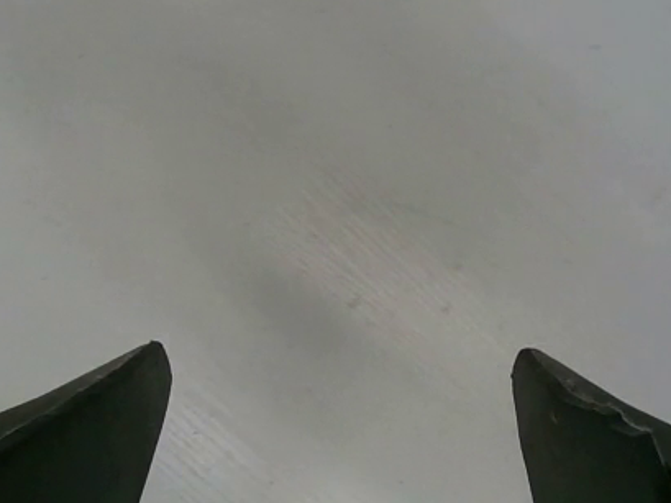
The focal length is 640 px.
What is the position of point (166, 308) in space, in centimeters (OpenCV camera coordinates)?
(-8.3, 2.9, 31.9)

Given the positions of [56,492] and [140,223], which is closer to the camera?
[56,492]

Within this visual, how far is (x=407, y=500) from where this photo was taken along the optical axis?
1.044 feet

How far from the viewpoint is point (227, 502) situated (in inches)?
12.40

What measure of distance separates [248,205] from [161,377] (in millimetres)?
184

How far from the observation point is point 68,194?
32.1 cm

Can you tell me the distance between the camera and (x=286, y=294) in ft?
1.057

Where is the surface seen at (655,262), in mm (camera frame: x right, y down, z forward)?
(169, 6, 331)

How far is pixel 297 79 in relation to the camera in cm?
32.9

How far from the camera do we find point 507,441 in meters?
0.322

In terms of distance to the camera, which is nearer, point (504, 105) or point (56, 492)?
point (56, 492)

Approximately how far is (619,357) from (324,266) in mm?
162

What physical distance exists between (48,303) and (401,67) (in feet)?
0.691

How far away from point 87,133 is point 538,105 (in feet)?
0.747

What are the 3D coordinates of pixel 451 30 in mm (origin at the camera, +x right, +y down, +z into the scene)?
(60, -113, 334)

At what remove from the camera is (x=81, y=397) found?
108 mm

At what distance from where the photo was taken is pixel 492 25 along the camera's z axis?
0.335 metres

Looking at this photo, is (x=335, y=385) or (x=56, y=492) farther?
(x=335, y=385)

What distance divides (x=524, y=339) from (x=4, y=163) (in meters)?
0.273

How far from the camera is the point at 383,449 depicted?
31.9 cm

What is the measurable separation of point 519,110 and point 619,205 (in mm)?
73
